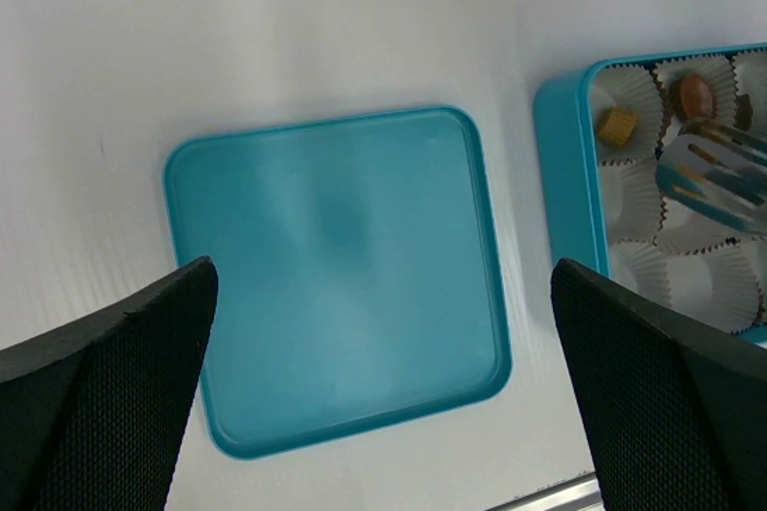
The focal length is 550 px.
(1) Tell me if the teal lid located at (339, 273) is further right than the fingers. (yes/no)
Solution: no
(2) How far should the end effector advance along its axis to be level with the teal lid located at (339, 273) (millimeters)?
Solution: 98 millimeters
